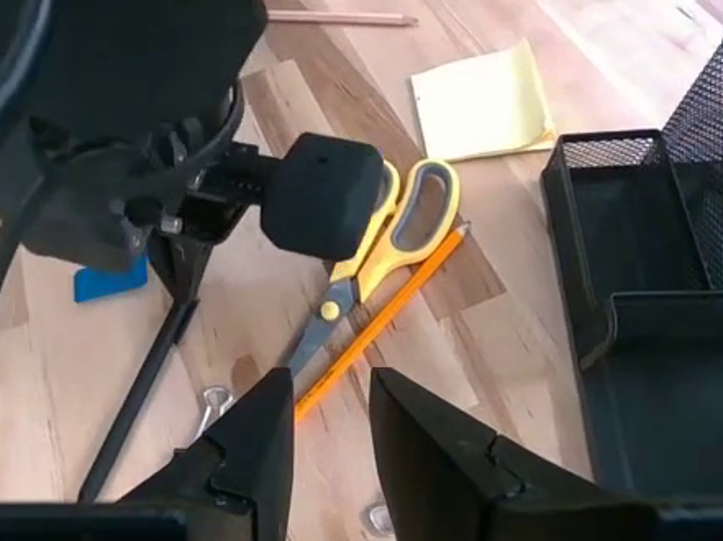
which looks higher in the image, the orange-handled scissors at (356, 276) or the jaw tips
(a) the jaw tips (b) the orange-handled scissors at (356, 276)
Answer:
(b) the orange-handled scissors at (356, 276)
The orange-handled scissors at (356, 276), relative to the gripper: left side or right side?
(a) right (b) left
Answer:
(a) right
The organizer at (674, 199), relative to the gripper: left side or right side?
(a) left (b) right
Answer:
(b) right
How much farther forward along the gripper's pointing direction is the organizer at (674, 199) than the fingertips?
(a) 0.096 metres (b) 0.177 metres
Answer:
(b) 0.177 metres
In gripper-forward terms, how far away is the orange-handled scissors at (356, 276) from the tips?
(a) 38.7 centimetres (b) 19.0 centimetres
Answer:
(b) 19.0 centimetres
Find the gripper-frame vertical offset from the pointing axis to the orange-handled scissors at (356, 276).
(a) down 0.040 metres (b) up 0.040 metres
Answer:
(a) down 0.040 metres
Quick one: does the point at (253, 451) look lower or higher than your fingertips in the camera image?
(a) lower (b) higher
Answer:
(a) lower
